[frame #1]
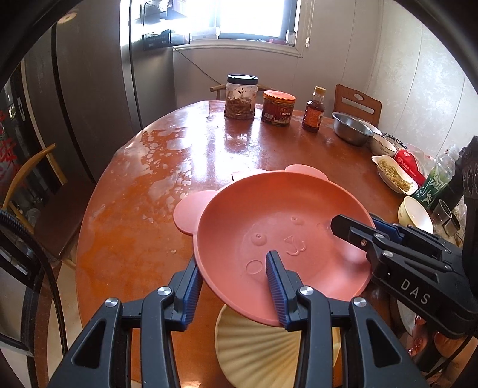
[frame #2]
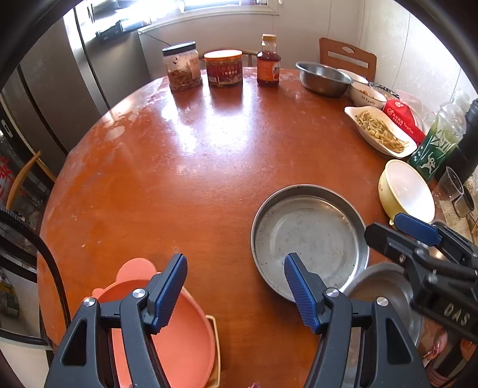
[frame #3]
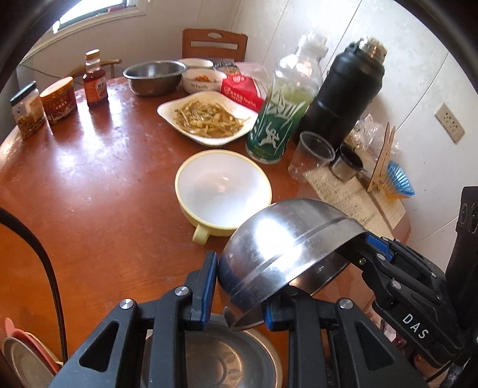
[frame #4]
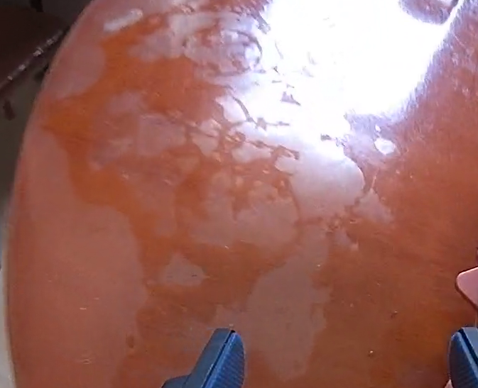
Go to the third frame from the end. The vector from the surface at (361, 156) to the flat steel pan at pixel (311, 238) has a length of 204 millimeters.
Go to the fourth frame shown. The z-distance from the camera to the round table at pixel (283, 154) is 232 millimeters.
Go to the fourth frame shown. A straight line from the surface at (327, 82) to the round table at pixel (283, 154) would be 71 millimeters long.
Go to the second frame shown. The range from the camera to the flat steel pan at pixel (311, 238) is 198 millimeters.
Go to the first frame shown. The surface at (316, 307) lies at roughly 65 millimeters from the camera.
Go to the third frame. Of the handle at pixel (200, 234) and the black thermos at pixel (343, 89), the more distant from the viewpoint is the black thermos.
